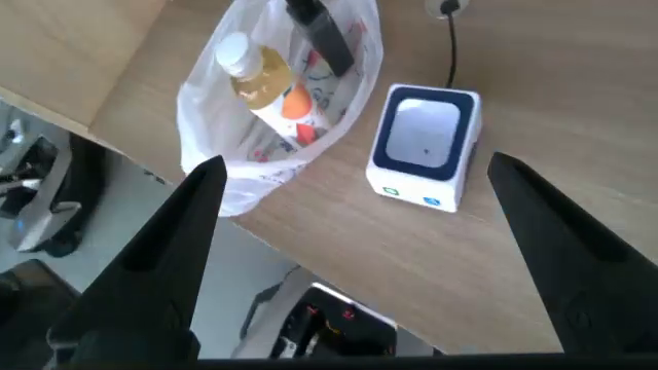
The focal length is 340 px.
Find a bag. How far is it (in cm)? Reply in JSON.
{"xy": [222, 130], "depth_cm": 48.3}
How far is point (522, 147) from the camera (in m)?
0.355
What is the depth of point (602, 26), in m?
0.368
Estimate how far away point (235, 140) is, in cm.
48.9
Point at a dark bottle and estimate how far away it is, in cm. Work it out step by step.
Location: (314, 27)
Opposite edges: (310, 41), (334, 22)
Size in the image = √((334 - 310)² + (41 - 22)²) = 31 px
True size ≈ 3.6 cm
Depth = focal length × true size / size in the image = 340 × 3.6 / 31 = 39.5 cm
